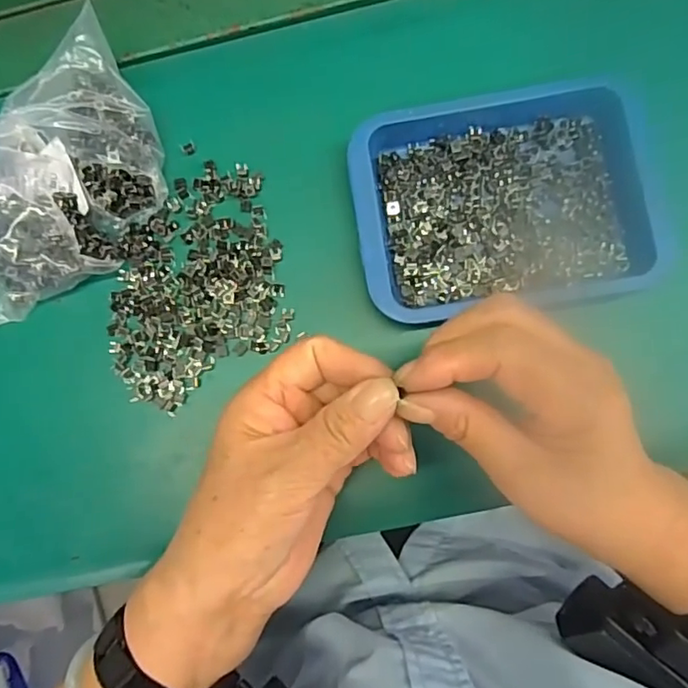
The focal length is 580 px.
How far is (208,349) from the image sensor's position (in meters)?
0.33

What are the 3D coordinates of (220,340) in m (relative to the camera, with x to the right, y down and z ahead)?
(-0.071, -0.002, 0.331)

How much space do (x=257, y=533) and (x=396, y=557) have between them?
232mm

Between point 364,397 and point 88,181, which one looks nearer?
point 364,397

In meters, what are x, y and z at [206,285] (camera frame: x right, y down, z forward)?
(-0.080, -0.034, 0.333)

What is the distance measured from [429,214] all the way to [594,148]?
0.10 meters

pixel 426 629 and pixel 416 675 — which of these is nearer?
pixel 416 675

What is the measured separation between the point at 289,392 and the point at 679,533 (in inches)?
6.58

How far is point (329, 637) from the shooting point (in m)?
0.31

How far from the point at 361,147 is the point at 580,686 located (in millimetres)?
278

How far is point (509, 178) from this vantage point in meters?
0.33

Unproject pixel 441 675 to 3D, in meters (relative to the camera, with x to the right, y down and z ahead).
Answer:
(0.043, 0.149, 0.265)

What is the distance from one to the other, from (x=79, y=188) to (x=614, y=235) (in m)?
0.30

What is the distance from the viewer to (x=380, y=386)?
0.760ft

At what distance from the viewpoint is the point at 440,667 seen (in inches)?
10.69

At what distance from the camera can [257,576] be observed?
0.734 ft

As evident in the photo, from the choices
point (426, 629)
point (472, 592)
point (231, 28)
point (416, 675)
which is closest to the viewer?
point (416, 675)

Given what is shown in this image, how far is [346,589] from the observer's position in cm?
40.2

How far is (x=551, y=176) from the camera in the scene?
1.092ft

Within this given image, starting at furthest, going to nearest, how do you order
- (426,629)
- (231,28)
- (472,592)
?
(472,592)
(231,28)
(426,629)

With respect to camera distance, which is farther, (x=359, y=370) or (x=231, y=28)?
(x=231, y=28)

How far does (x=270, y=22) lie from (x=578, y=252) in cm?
22.8

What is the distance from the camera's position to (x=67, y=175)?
0.33m
